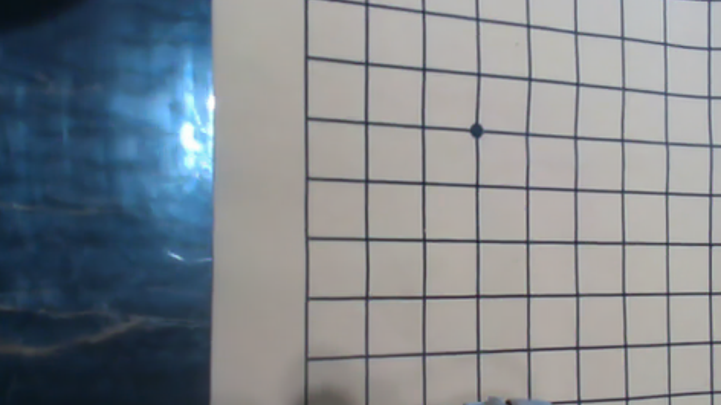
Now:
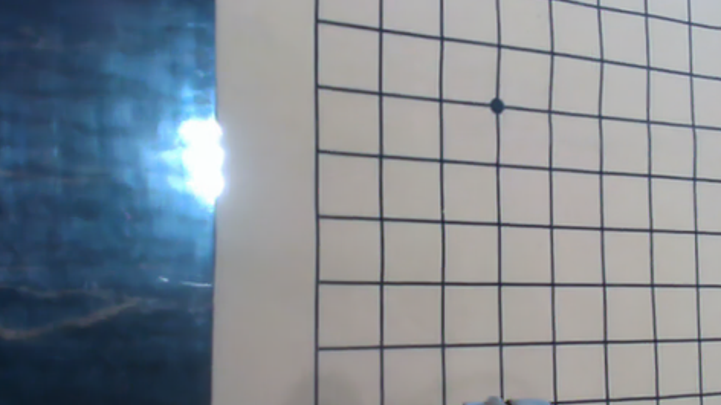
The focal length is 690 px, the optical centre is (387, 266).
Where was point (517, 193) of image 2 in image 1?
[495, 211]
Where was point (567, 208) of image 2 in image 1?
[543, 224]
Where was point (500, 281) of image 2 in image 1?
[478, 294]
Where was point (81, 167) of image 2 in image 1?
[91, 200]
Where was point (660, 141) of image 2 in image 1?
[634, 158]
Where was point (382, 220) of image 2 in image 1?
[367, 240]
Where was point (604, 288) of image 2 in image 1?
[577, 298]
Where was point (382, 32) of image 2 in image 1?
[368, 66]
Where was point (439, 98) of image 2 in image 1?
[421, 125]
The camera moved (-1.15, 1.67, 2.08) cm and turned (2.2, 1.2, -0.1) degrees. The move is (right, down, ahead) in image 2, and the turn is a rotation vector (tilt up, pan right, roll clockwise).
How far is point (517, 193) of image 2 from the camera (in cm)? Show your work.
In image 1: (495, 211)
Lens distortion: small
Without the rotation = (495, 211) rotated by (-2.2, -1.2, 0.1) degrees = (480, 238)
Parallax in y = 238 - 193 = 45 px
Pixels from centre = 238 - 266 = -28 px
Depth = (focal length · move down - pixels from centre · move ahead) / parallax = (690 · 1.67 - (-28) · 2.08) / 45 = (1152.3 - (-58.24)) / 45 = 1210.54 / 45 = 26.9 cm
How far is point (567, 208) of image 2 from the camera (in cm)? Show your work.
In image 1: (543, 224)
Lens distortion: small
Without the rotation = (543, 224) rotated by (-2.2, -1.2, 0.1) degrees = (528, 251)
Parallax in y = 251 - 208 = 43 px
Pixels from centre = 251 - 266 = -15 px
Depth = (focal length · move down - pixels from centre · move ahead) / parallax = (690 · 1.67 - (-15) · 2.08) / 43 = (1152.3 - (-31.2)) / 43 = 1183.5 / 43 = 27.5 cm
